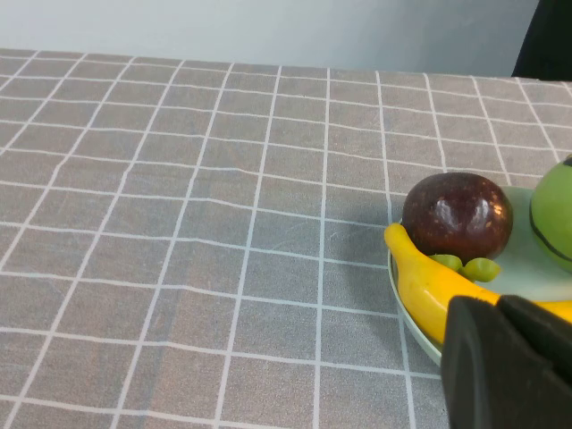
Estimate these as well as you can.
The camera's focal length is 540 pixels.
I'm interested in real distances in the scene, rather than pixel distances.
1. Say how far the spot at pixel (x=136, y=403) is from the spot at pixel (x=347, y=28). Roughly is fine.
About 24 inches.
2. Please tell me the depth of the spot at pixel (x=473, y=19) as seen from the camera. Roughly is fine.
About 29 inches.
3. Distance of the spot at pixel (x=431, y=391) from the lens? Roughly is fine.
About 3 inches.
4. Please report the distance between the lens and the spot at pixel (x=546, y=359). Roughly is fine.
About 4 inches.
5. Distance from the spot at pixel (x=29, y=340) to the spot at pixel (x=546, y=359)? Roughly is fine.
About 10 inches.
